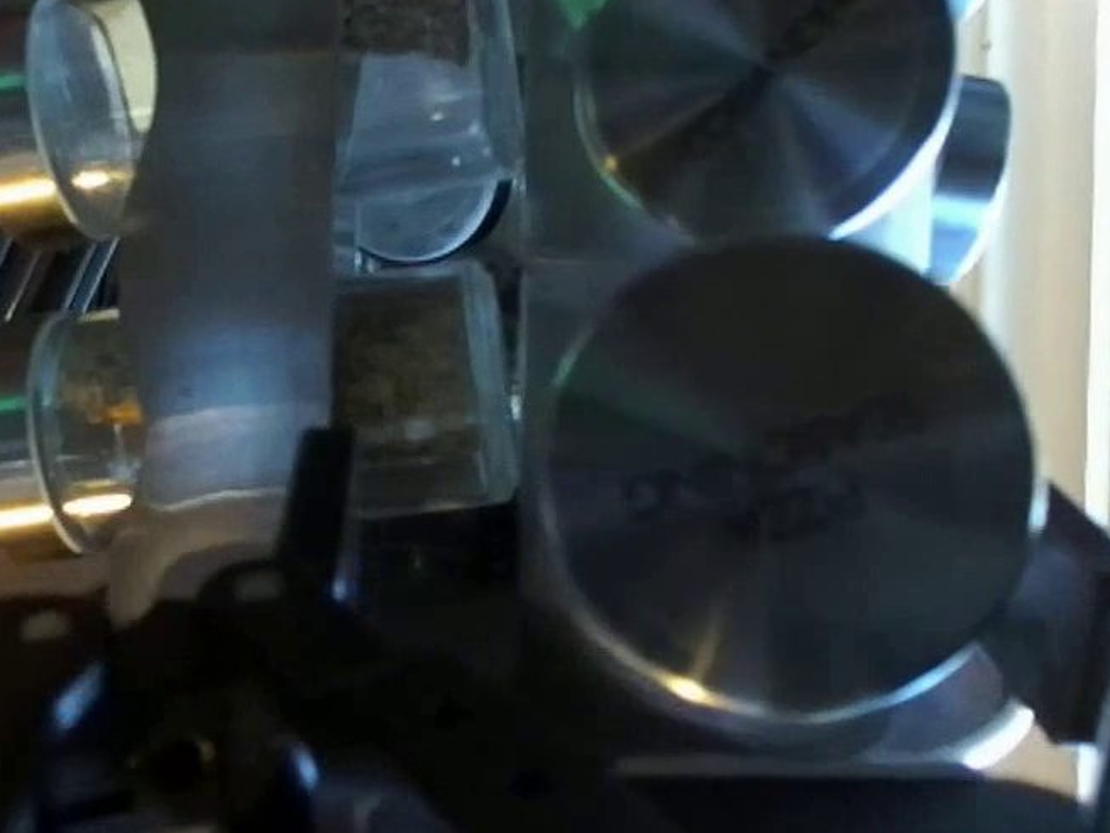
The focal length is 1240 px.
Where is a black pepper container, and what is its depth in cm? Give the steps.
Pixel: (789, 478)
Edges: (538, 485), (1034, 485)
Apparent size = 1034 - 538 = 496 px
Real size ~ 4.6 cm
Distance = focal length * real size / apparent size = 1240 * 4.6 / 496 = 11.5 cm
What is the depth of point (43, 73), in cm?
21.3
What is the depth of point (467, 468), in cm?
21.3
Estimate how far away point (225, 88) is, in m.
0.20
